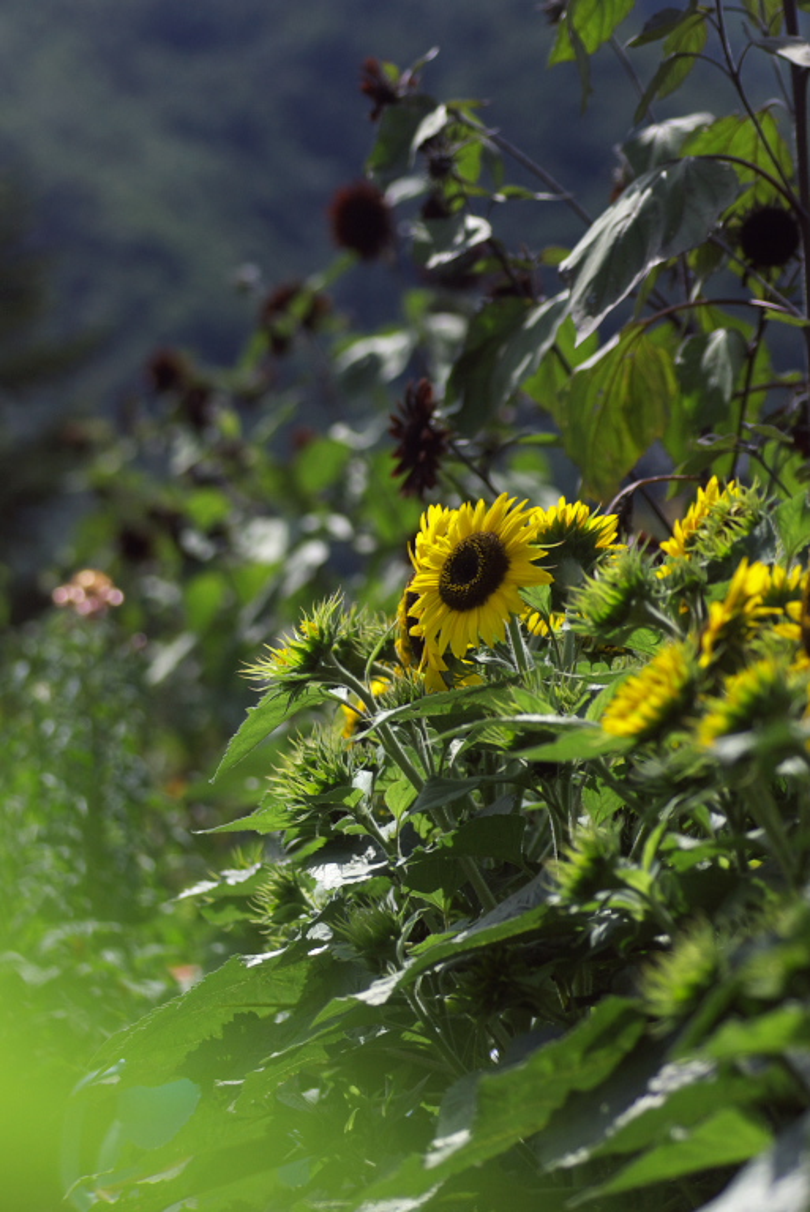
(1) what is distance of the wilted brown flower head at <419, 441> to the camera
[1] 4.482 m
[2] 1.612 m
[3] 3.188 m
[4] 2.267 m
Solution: 2
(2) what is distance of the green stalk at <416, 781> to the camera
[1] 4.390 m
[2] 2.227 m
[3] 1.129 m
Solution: 3
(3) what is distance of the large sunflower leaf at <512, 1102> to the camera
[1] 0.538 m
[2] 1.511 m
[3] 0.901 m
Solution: 3
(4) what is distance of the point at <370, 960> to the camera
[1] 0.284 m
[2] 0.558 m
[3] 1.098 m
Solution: 3
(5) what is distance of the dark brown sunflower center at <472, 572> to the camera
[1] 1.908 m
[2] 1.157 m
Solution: 2
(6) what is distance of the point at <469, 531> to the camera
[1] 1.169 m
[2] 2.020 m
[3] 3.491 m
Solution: 1
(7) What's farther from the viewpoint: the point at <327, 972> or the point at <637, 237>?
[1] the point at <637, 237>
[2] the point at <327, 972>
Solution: 1
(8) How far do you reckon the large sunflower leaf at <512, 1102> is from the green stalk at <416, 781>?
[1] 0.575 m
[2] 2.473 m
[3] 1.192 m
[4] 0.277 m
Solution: 4
